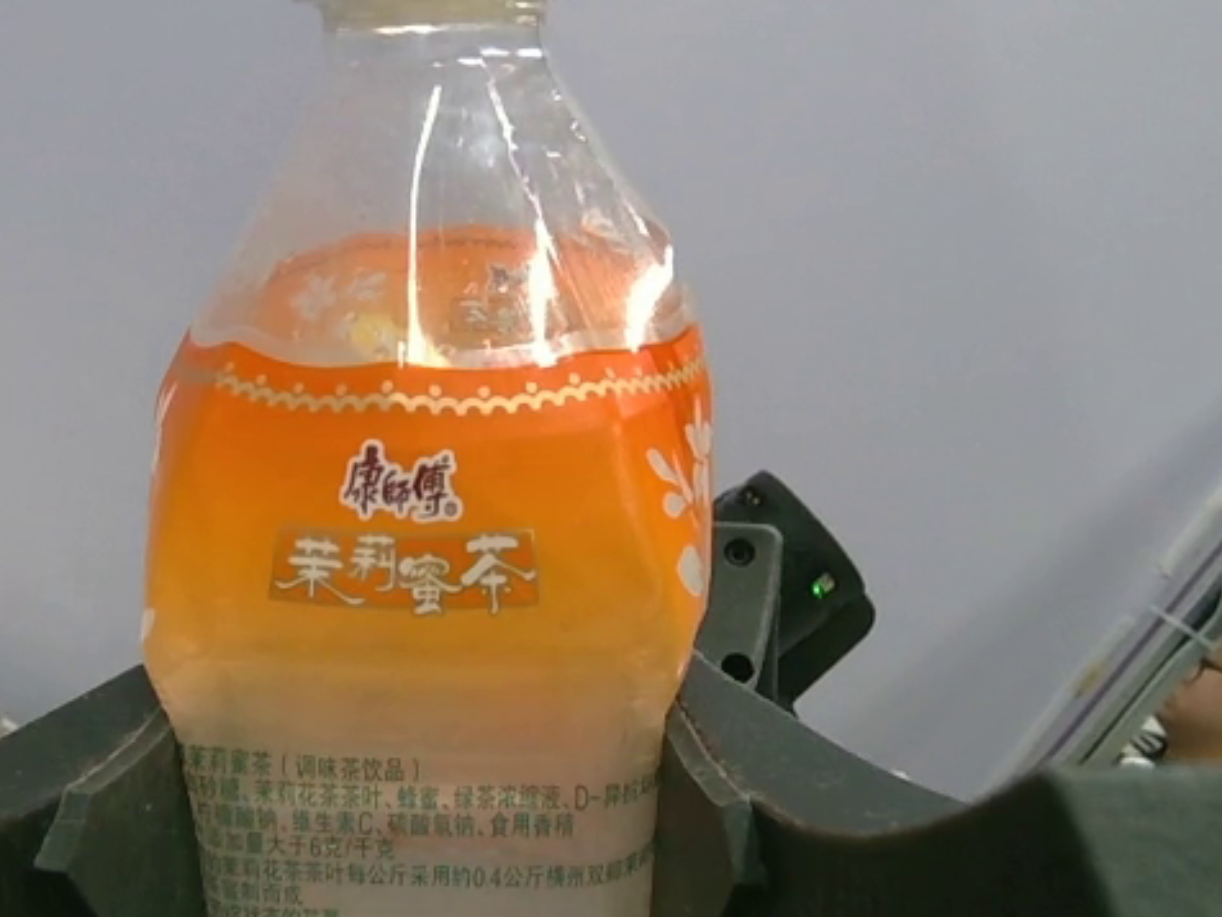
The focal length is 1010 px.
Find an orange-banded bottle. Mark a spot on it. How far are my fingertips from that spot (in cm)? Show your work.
Where the fingertips would meet: at (440, 605), depth ~ 14.9 cm
Orange-banded bottle: at (430, 556), depth ~ 8.7 cm
Forward = object depth - fingertip depth = 8.7 - 14.9 = -6.2 cm
Right of the fingertips ~ 0.2 cm
Down from the fingertips ~ -1.2 cm
Straight-line distance = sqrt(forward**2 + right**2 + down**2) = sqrt((-6.2)**2 + 0.2**2 + (-1.2)**2) = 6.3 cm
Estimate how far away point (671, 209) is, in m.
0.665
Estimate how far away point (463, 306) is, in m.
0.090
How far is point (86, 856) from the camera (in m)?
0.071
